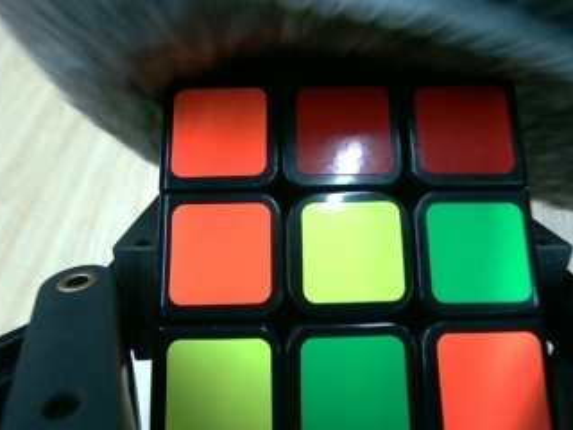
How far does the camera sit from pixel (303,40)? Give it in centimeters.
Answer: Roughly 7.8 centimeters
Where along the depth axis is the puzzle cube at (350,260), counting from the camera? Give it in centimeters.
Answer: Roughly 7.0 centimeters
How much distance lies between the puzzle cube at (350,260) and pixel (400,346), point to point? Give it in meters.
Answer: Roughly 0.017 meters
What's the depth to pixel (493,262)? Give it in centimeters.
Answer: Roughly 6.9 centimeters
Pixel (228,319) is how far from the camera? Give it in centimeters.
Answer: Roughly 6.9 centimeters
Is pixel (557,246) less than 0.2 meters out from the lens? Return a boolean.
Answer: True
